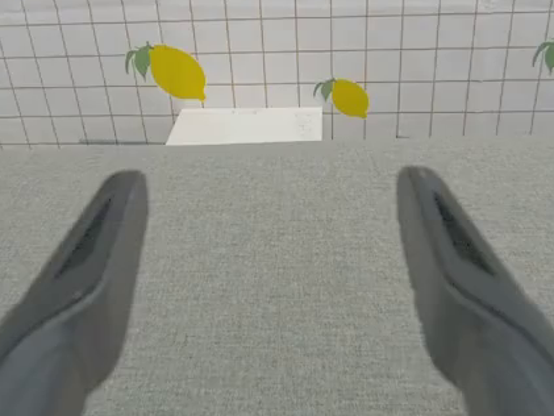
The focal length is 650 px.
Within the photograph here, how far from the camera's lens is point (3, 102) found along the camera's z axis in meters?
0.986

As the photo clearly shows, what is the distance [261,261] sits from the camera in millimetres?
341

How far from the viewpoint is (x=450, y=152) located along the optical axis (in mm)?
430

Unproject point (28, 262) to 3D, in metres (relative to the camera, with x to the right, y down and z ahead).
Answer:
(-0.138, 0.030, 0.353)

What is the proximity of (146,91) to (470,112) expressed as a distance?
0.486 meters

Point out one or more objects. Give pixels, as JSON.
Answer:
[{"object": "small white block", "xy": [244, 125]}]

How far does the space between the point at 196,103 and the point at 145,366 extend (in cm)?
72.4

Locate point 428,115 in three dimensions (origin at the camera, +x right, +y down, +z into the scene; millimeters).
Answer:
(224, -141, 962)

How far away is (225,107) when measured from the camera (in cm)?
97.1

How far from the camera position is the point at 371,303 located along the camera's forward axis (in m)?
0.310

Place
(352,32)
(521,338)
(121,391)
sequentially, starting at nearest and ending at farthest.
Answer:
(521,338) < (121,391) < (352,32)

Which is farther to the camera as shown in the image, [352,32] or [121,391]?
[352,32]

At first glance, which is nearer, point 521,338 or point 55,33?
point 521,338

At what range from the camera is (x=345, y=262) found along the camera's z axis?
0.334 m

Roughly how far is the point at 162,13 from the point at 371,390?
73.7 centimetres

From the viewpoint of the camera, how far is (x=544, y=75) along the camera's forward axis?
0.916m

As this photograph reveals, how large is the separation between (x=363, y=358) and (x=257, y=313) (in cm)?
5.4

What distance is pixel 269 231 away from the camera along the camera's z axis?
362 millimetres
